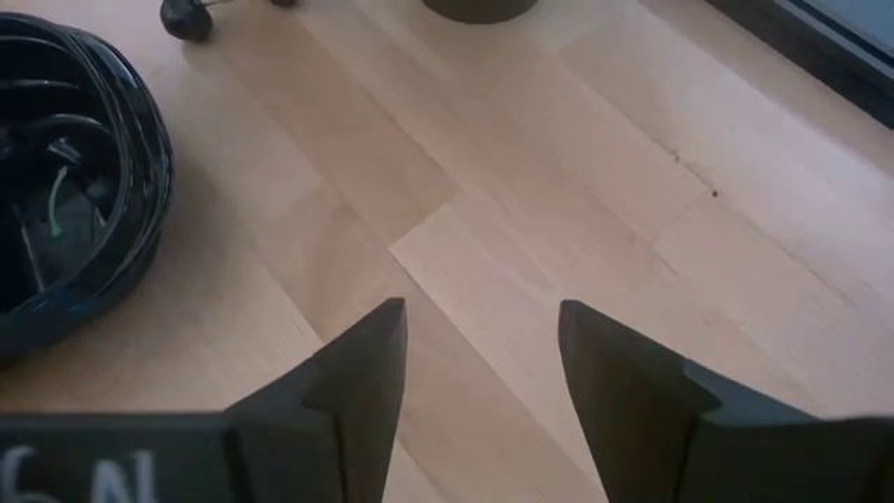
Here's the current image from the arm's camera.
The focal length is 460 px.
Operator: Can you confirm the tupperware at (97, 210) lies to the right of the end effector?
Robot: no
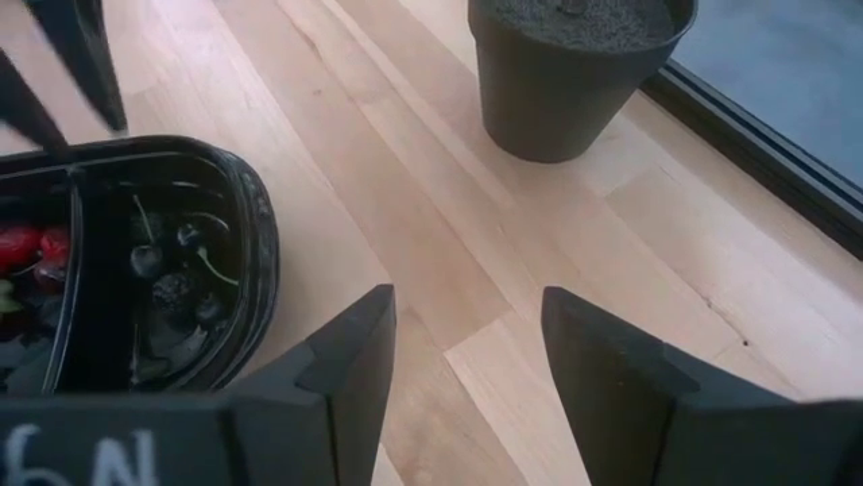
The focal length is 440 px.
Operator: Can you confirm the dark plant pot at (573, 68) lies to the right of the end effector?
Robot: yes
